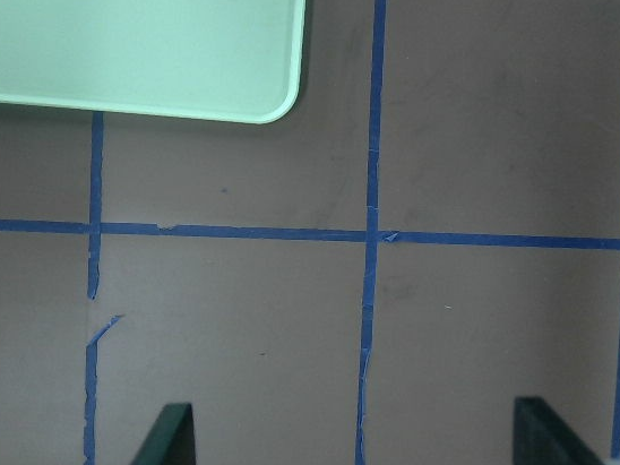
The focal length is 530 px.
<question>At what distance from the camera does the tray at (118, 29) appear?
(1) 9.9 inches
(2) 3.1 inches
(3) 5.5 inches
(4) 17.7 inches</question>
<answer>(4)</answer>
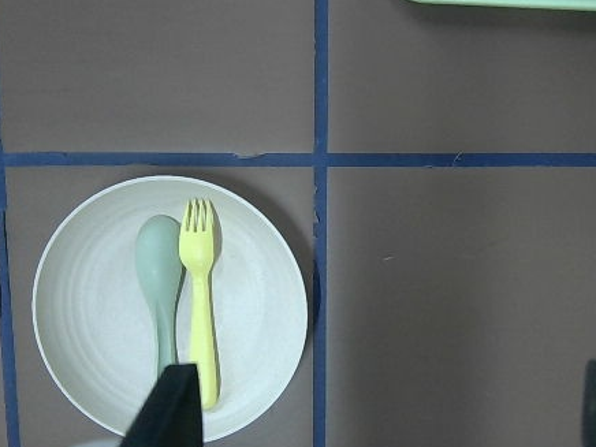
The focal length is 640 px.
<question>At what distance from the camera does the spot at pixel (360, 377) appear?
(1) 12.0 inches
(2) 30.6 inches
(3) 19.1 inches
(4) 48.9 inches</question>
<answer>(3)</answer>
